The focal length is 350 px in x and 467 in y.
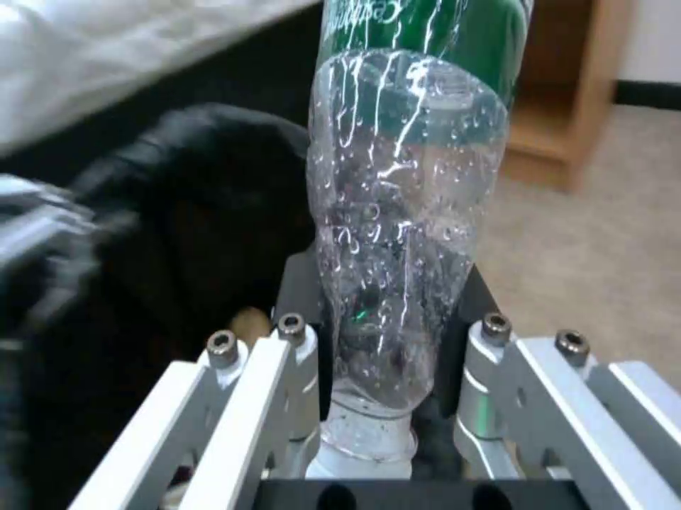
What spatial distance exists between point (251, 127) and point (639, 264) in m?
0.63

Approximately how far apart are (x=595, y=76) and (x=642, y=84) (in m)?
0.33

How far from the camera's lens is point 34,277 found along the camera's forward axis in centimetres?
18.4

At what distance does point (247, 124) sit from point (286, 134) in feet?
0.10

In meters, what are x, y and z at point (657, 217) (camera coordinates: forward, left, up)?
(0.614, -0.563, 0.051)

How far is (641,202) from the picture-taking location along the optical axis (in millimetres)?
645

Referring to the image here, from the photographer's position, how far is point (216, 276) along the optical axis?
324 mm

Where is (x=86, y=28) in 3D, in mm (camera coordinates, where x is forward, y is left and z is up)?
(395, 295, 197)

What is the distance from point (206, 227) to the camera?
295 mm

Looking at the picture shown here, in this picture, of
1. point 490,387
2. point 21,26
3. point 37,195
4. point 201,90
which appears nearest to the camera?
point 490,387

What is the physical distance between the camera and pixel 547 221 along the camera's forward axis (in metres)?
0.66

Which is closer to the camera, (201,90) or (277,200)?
(277,200)

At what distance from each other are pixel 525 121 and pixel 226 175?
743 millimetres

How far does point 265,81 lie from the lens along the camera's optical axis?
66.1 centimetres

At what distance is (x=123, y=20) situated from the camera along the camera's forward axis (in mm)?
423

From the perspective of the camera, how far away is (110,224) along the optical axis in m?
0.23

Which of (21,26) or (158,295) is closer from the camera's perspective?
(158,295)

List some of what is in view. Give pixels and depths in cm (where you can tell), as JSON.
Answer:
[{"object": "bottle", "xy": [404, 205]}, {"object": "bin", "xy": [170, 212], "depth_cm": 26.9}]
